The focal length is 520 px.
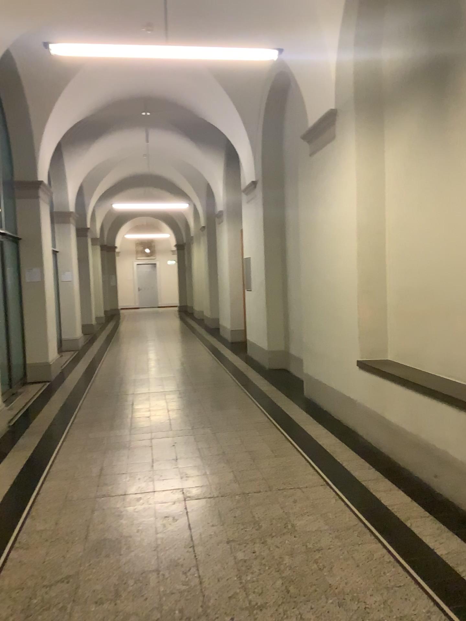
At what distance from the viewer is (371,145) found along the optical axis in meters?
4.57

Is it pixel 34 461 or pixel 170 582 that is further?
pixel 34 461

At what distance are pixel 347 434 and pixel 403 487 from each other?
1.20 meters

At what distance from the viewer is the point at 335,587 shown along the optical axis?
2.45 m

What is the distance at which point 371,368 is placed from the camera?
4.37 m

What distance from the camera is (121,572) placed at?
8.59 feet

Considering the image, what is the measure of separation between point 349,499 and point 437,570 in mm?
847

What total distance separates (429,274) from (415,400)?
96cm

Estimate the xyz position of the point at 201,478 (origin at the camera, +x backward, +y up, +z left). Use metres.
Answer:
(-3.79, -1.28, 0.22)

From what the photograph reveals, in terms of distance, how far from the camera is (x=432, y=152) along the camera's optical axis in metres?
3.82

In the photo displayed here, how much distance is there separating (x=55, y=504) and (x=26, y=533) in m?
0.37

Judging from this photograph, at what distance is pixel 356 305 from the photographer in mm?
4777

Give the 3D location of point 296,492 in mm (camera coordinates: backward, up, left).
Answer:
(-3494, -1279, -434)

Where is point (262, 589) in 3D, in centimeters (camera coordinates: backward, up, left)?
(-245, -136, -14)

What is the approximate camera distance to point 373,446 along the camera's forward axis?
4.29 meters

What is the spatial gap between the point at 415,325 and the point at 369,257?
0.83 meters

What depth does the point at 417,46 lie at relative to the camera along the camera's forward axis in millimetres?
3961

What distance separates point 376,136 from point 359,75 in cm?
55

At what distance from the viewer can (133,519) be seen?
3.18 meters
